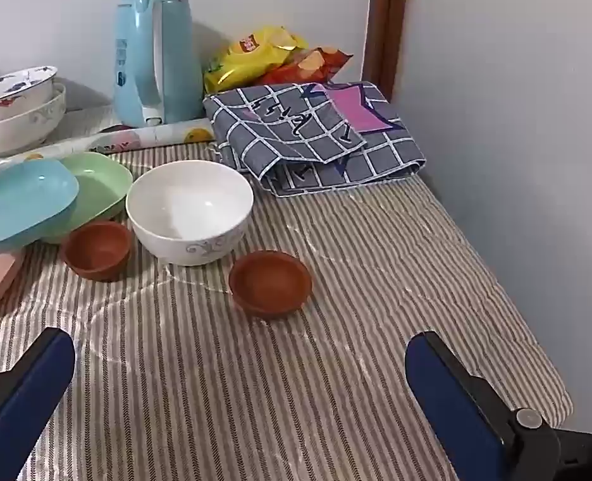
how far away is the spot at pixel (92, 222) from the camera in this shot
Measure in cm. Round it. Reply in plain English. In this image, the depth of the spot at pixel (92, 222) is roughly 36 cm.
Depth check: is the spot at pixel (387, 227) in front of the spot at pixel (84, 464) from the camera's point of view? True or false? False
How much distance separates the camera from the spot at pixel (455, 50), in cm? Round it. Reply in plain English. Seen from the camera, the spot at pixel (455, 50) lies at a depth of 54 cm.
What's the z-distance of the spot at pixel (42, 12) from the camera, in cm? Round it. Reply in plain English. The range from the camera to the spot at pixel (42, 12) is 47 cm.
